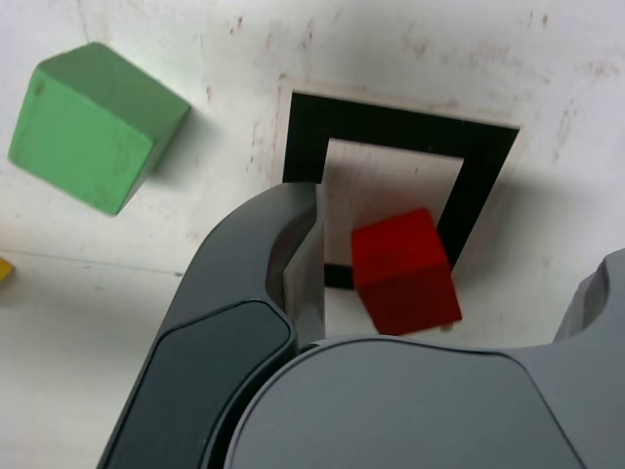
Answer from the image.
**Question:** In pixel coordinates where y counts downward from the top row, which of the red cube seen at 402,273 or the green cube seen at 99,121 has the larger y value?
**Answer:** the red cube

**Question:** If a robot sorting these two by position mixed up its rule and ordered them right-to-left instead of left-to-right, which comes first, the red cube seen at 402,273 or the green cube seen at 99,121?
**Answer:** the red cube

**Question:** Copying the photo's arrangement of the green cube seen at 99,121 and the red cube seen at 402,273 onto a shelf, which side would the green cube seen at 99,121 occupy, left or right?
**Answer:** left

